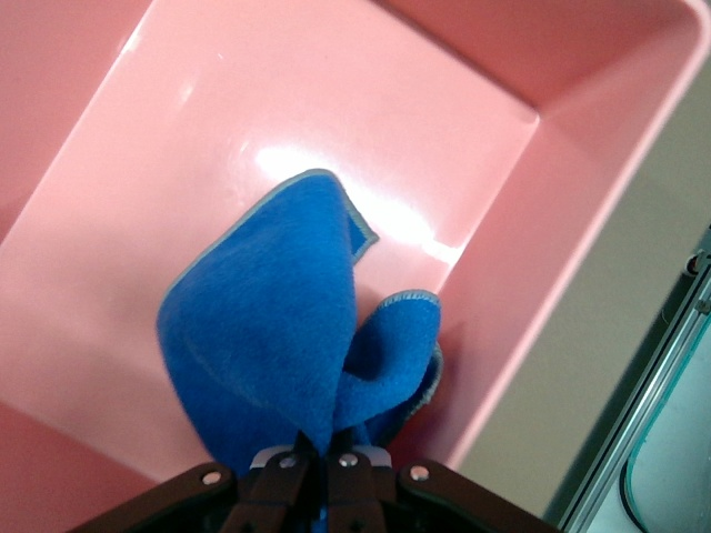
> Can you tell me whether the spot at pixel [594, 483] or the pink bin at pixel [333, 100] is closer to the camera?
The pink bin at pixel [333, 100].
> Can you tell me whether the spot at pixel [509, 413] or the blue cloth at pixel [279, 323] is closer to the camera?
The blue cloth at pixel [279, 323].
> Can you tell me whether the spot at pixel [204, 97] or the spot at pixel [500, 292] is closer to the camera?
The spot at pixel [500, 292].
